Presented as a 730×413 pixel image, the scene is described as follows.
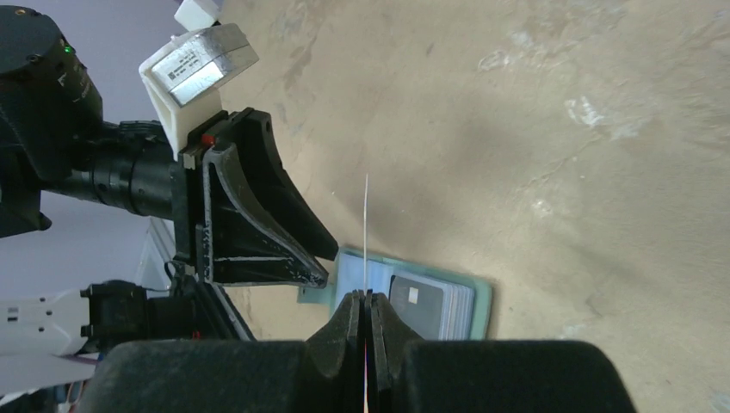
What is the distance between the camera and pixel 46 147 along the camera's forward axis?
210 millimetres

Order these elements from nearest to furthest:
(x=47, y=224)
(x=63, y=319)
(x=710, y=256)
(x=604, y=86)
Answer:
(x=710, y=256), (x=604, y=86), (x=47, y=224), (x=63, y=319)

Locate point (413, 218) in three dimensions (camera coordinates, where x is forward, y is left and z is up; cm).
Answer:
(30.8, -3.5, -0.7)

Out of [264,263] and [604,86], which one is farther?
[264,263]

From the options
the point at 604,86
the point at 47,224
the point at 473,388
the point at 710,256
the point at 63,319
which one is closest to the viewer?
the point at 473,388

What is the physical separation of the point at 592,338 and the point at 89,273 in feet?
2.86

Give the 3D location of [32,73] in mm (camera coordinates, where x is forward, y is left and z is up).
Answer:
(181, 166, 67)

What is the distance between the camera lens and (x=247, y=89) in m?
0.53

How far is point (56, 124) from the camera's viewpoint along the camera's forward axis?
0.20 metres

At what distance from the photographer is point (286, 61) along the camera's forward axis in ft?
1.52

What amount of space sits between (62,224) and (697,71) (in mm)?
880

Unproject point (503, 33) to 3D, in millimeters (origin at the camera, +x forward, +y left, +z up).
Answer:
(268, -95, 128)

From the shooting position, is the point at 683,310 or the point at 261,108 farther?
the point at 261,108

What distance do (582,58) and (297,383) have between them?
0.26 metres

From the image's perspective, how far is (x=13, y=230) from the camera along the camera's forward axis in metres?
0.23

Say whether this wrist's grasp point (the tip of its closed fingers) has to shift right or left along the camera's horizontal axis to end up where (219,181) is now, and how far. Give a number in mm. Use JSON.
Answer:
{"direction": "left", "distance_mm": 89}

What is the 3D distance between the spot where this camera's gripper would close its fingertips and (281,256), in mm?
128

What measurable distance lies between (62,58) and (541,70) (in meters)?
0.28

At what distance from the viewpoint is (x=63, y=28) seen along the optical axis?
0.55 metres

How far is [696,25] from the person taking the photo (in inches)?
7.73

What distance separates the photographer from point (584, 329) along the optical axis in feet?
0.71

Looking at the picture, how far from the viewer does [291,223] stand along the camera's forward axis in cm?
28.8

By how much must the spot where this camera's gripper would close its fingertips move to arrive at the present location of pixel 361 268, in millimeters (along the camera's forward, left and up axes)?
(191, 7, -16)

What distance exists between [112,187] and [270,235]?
0.10m

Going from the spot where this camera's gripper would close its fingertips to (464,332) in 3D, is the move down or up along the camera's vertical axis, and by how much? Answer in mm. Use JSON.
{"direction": "down", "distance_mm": 47}

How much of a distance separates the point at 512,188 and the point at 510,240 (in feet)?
0.12
